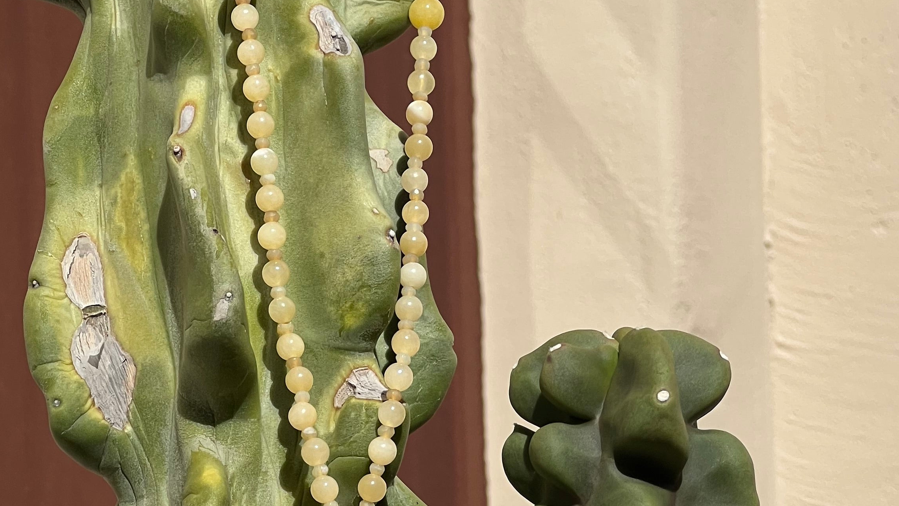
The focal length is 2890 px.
Q: what's the real distance the white scar on cactus at (97,336) to the point at (302,137)
A: 7.9 cm
Q: what's the real distance the point at (629,198) to the point at (775,223)
A: 13.5 cm
Q: How much farther away does the point at (629,198) sit than the point at (302,137)?
A: 72.7 cm
Q: Along the viewing direction, how far away is the white scar on cactus at (97,336)?
A: 79.0 cm
Q: Tell me how far into the scene the point at (255,140) sits, measured from the camera.
A: 77.5 cm
Q: What depth does the camera see the point at (775,223) at?
A: 161.5 cm
